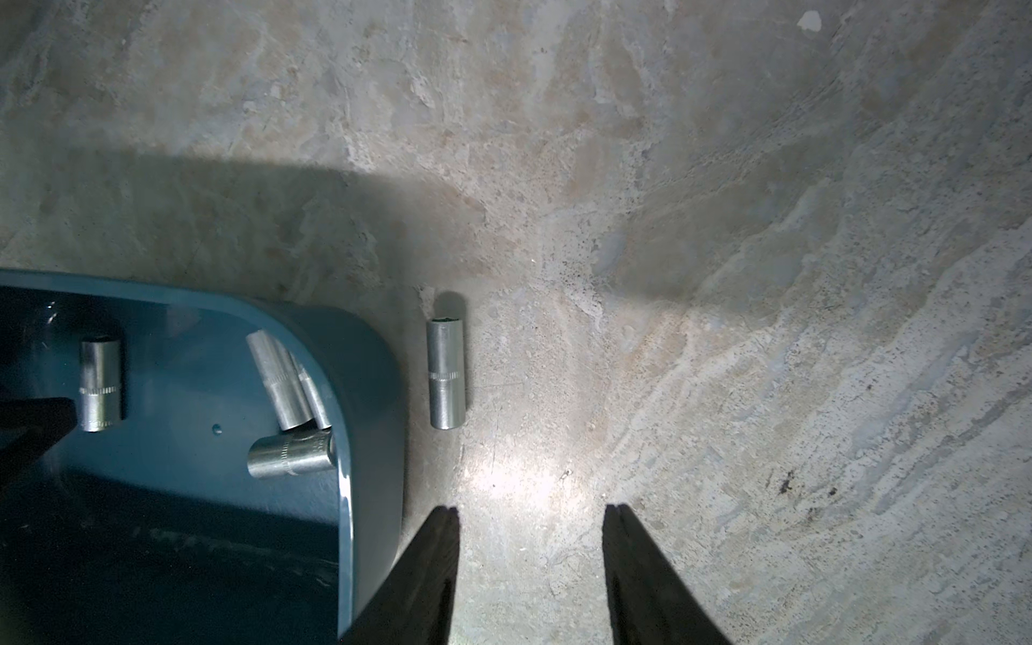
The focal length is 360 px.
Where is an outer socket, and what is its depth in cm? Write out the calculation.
Location: (446, 359)
Endpoints: (444, 319), (448, 429)
Size in the image = √((448 − 444)² + (429 − 319)²) = 110 px
Actual size ≈ 5.0 cm
Distance from the camera = focal length × actual size / size in the image = 360 × 5.0 / 110 = 16.4 cm
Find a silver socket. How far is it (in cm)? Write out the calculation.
Location: (98, 350)
Endpoints: (100, 337), (100, 430)
Size in the image = 430 − 337 = 93 px
Actual size ≈ 4.6 cm
Distance from the camera = focal length × actual size / size in the image = 360 × 4.6 / 93 = 17.8 cm
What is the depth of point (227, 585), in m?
0.186
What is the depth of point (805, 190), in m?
0.148
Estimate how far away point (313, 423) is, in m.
0.184
